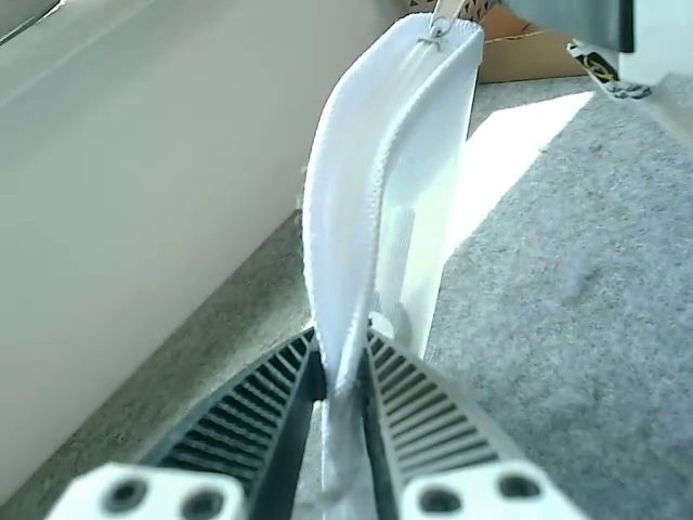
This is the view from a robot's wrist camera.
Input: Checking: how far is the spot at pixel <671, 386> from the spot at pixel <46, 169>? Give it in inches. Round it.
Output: 17 inches
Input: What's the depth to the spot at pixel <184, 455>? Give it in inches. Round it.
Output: 3 inches
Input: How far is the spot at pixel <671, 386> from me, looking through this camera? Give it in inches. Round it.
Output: 9 inches
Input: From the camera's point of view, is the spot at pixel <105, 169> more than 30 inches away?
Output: no
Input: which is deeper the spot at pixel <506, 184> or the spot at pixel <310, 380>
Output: the spot at pixel <506, 184>
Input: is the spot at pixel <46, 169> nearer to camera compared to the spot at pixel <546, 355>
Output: no
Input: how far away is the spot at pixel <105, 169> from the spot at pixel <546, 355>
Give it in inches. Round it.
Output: 14 inches
